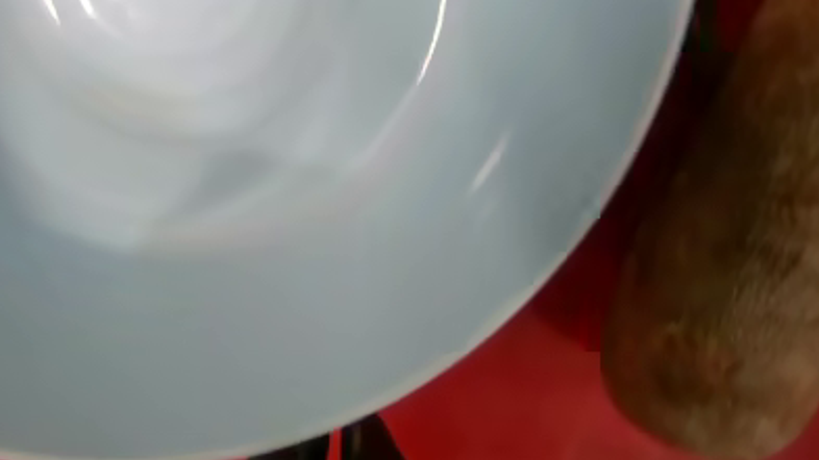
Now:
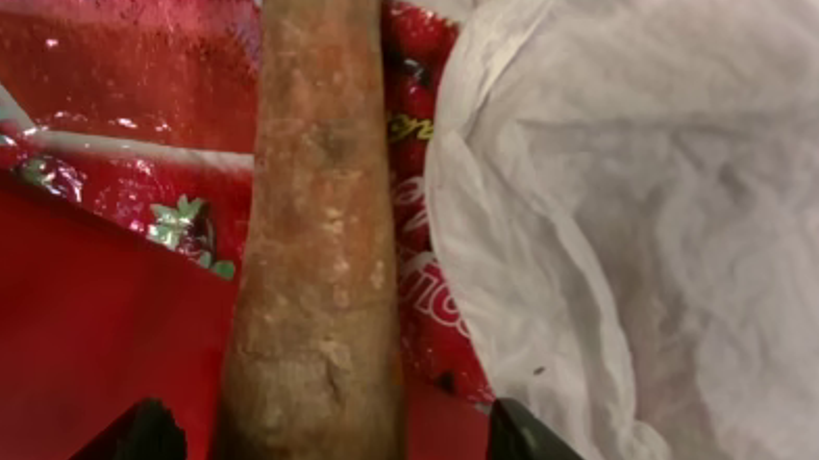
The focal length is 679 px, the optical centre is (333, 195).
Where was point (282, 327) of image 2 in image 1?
out of view
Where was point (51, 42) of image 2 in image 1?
out of view
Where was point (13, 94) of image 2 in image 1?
out of view
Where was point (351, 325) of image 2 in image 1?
out of view
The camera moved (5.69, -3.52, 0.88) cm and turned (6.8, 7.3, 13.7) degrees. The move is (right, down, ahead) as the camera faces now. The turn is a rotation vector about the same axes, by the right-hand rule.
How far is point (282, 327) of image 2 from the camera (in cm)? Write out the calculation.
Same point in image 1: out of view, so can't triangulate
Depth ≈ 9.2 cm
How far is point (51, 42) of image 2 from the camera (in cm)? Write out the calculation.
Same point in image 1: out of view, so can't triangulate
Depth ≈ 9.8 cm
